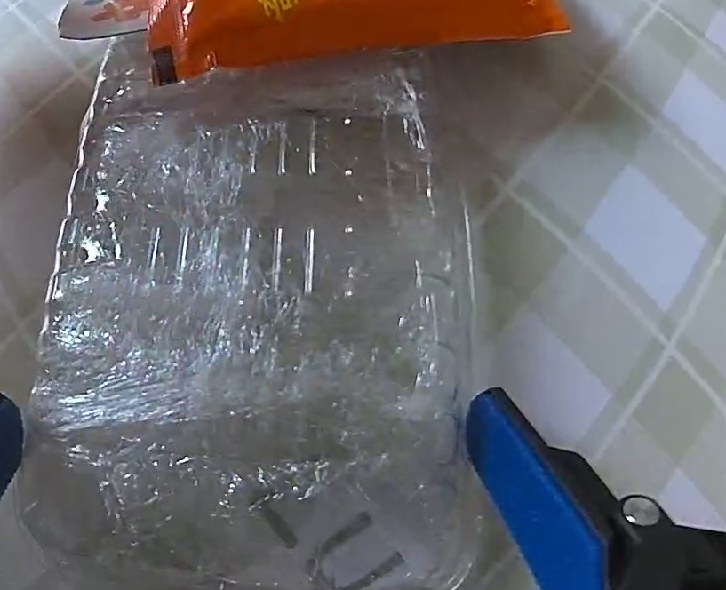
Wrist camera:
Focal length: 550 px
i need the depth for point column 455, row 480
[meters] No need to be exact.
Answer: About 0.12m
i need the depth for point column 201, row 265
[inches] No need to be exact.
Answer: About 5in
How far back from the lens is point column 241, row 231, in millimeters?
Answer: About 134mm
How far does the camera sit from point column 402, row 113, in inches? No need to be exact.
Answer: About 6in
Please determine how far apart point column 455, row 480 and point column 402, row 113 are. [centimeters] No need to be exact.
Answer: About 10cm
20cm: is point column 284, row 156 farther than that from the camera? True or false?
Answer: False
